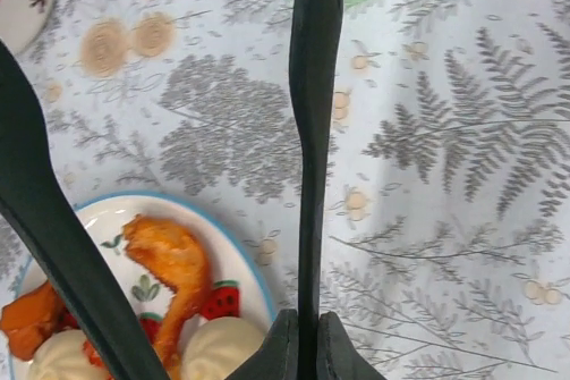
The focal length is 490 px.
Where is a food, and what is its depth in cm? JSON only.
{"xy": [226, 342], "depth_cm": 26.2}
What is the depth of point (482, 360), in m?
0.260
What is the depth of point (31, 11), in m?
0.355
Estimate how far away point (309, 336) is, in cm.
12.0
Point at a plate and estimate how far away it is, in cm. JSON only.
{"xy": [109, 211], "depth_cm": 31.7}
